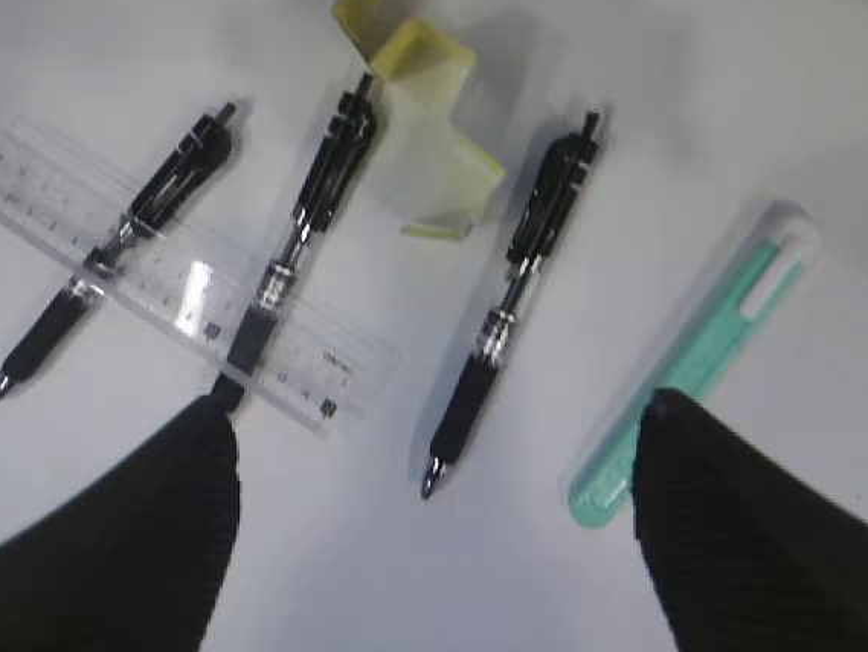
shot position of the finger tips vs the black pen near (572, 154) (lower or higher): lower
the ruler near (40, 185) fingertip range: 22.5 centimeters
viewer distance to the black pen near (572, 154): 25.6 centimeters
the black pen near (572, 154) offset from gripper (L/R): right 5.2 centimeters
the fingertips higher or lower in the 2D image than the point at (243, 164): lower
